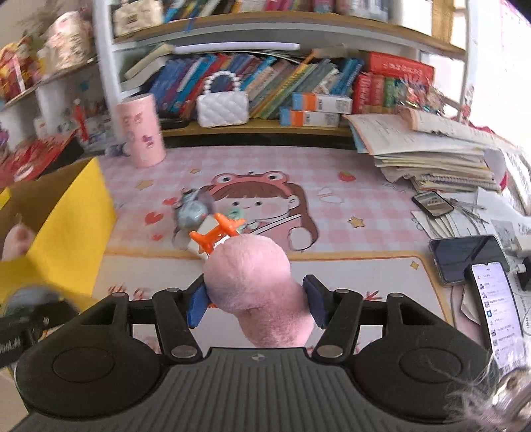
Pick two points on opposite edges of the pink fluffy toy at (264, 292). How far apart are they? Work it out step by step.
True size ≈ 3.6 cm
Edge pixels: (227, 312), (292, 278)
Apparent size = √((292 - 227)² + (312 - 278)²) = 73 px
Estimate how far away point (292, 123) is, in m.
0.57
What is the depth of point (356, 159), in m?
0.52
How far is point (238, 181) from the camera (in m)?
0.46
